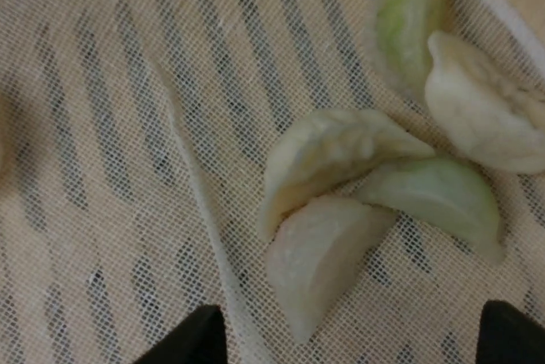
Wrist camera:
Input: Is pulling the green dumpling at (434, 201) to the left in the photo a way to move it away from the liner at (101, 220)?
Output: No.
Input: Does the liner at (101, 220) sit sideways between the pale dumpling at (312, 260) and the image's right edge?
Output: No.
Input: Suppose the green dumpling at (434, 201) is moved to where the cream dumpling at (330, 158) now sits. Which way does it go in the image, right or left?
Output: Left.
